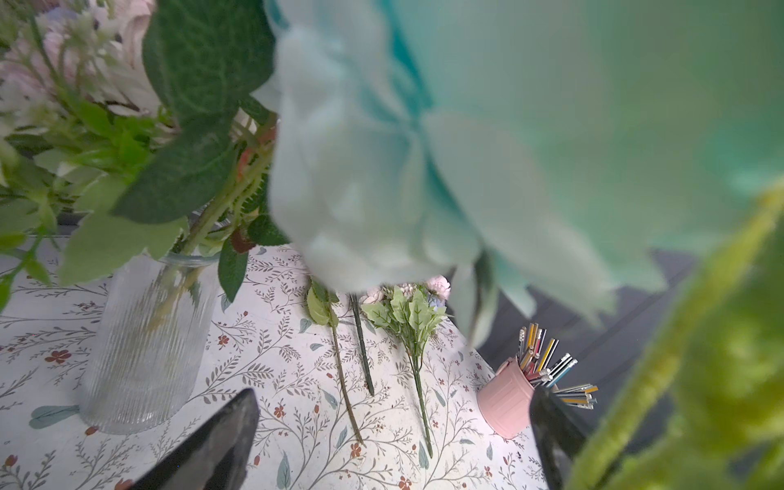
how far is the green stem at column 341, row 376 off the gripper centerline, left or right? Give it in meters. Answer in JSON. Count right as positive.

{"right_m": -0.073}

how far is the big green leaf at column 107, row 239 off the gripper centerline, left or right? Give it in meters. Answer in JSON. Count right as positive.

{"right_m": -0.111}

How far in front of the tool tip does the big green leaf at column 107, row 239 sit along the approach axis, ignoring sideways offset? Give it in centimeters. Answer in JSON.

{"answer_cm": 3.8}

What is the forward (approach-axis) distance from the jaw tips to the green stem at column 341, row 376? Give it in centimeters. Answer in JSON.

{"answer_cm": 22.4}

